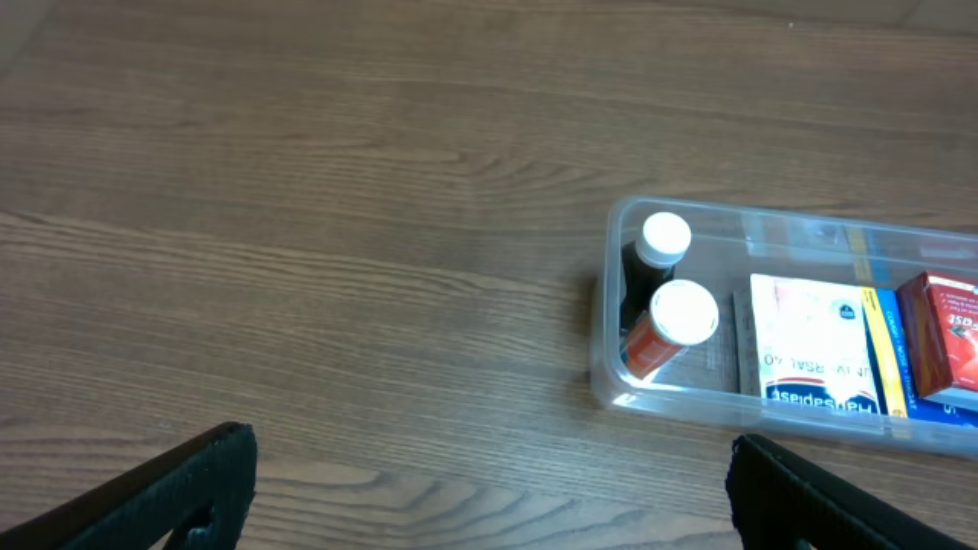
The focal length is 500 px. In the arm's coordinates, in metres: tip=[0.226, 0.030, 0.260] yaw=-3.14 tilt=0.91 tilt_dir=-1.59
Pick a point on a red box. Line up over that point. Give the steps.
Red box: pixel (939, 297)
Where the gripper would land: (474, 499)
Offset right in the image ≈ 0.320 m
Offset up in the image ≈ 0.129 m
Image right, in the arm's axes = (cos(yaw), sin(yaw)) = (cos(-3.14), sin(-3.14)) = (-1.000, -0.002)
Image up, in the arm's axes = (-sin(yaw), cos(yaw)) = (0.002, -1.000)
Move = offset right · image right + offset up · image up = 0.320 · (-1.000, -0.002) + 0.129 · (0.002, -1.000) = (-0.320, -0.130) m
New position = tip + move = (0.226, 0.030) + (-0.320, -0.130) = (-0.094, -0.100) m
Distance to move = √((-0.320)² + (-0.130)²) = 0.345 m
Lined up to begin with (within 0.02 m)? 0.345 ≥ 0.02, so no
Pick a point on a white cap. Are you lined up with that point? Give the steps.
White cap: pixel (667, 236)
Where the gripper would land: (474, 499)
Offset right in the image ≈ 0.111 m
Offset up in the image ≈ 0.142 m
Image right, in the arm's axes = (cos(yaw), sin(yaw)) = (cos(-3.14), sin(-3.14)) = (-1.000, -0.002)
Image up, in the arm's axes = (-sin(yaw), cos(yaw)) = (0.002, -1.000)
Move = offset right · image right + offset up · image up = 0.111 · (-1.000, -0.002) + 0.142 · (0.002, -1.000) = (-0.111, -0.142) m
New position = tip + move = (0.226, 0.030) + (-0.111, -0.142) = (0.115, -0.112) m
Distance to move = √((-0.111)² + (-0.142)²) = 0.180 m
Lined up (within 0.02 m)? 0.180 ≥ 0.02, so no
